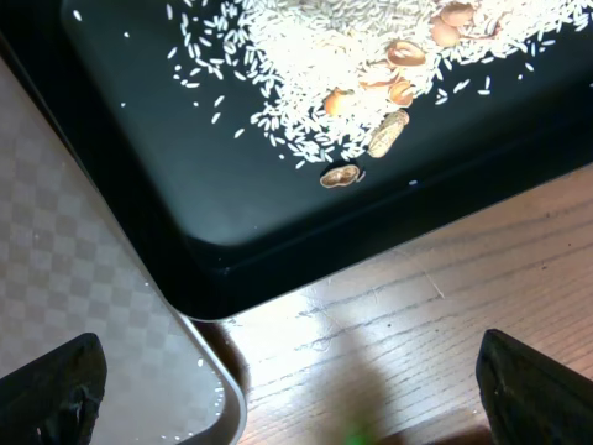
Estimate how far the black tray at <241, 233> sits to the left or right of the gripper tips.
Left: 2.5 centimetres.
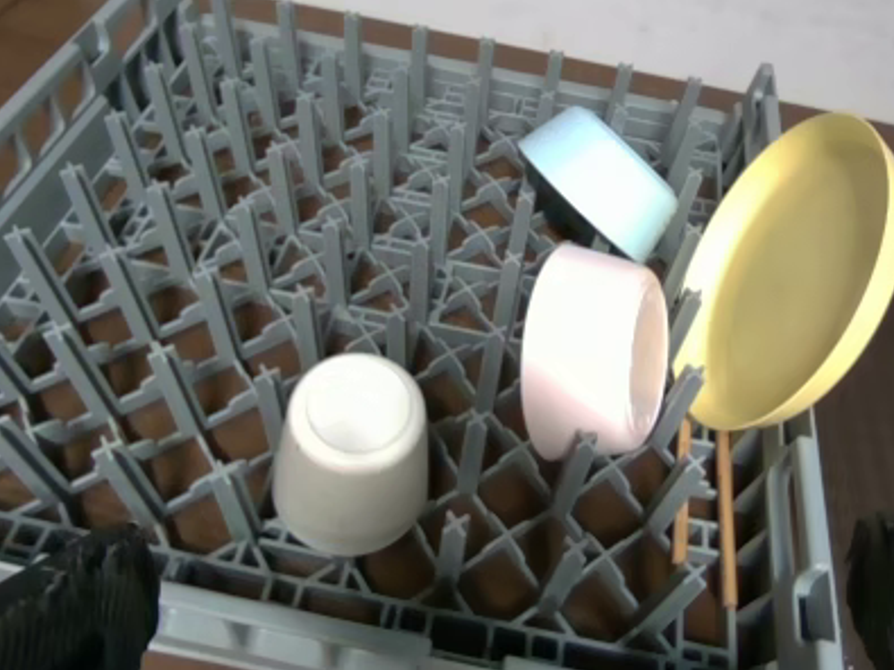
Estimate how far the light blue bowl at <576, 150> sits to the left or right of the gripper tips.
Right: 5.0 centimetres.
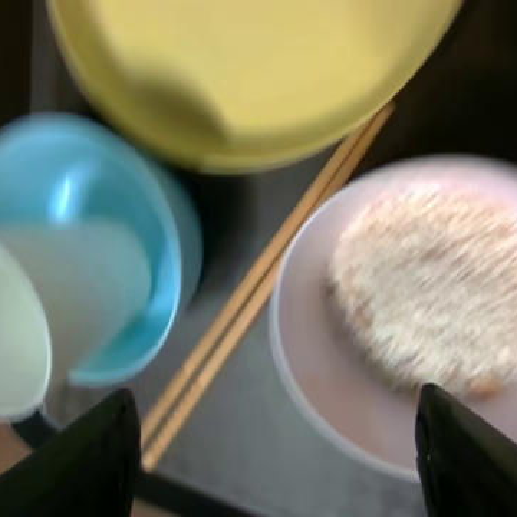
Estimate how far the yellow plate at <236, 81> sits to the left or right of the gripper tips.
Left: 1.6 centimetres.
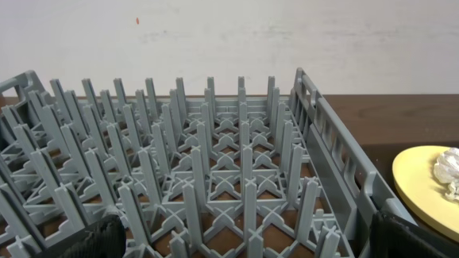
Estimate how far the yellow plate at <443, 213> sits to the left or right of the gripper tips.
Right: 23.2 centimetres.
